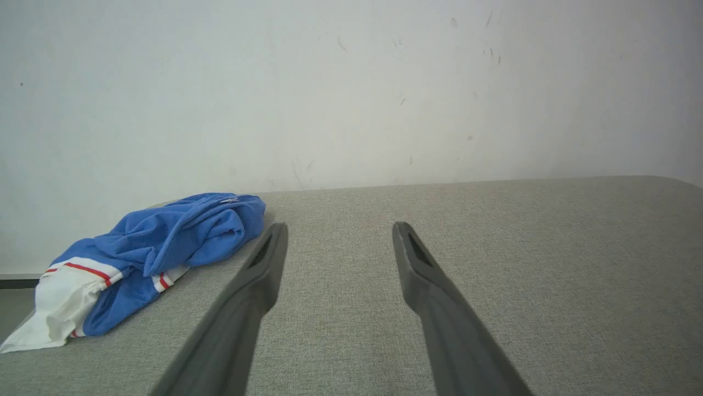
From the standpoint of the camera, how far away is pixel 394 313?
0.25 meters

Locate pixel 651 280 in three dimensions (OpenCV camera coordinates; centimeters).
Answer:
(32.4, 7.5, 27.2)

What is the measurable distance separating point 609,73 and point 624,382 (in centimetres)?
60.6

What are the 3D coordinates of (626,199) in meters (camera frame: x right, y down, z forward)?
(0.443, -0.018, 0.413)

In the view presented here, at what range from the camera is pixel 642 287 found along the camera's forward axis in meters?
0.26

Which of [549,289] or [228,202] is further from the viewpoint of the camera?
[228,202]

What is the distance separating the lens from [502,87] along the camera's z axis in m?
0.53

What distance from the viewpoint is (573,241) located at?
326 mm

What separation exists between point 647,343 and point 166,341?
17.15 inches

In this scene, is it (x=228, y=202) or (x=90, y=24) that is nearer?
(x=228, y=202)

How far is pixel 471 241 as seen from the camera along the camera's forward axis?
33.3 cm

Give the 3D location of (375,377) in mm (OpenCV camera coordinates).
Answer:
(19, 132, 212)

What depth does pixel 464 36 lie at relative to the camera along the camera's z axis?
48.0cm

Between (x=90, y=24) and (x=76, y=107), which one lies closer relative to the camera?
(x=90, y=24)

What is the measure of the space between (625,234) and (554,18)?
0.40 metres

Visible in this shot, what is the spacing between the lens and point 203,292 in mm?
288

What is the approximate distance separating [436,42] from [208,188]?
22.82 inches

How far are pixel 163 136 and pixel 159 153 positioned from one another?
0.04 metres

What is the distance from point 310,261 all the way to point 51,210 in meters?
0.82

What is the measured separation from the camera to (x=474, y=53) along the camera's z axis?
49.6 centimetres

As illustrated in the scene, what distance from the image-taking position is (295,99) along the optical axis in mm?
536

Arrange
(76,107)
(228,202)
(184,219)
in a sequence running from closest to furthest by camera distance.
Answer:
1. (184,219)
2. (228,202)
3. (76,107)

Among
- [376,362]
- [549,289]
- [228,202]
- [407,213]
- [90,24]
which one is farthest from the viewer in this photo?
[90,24]
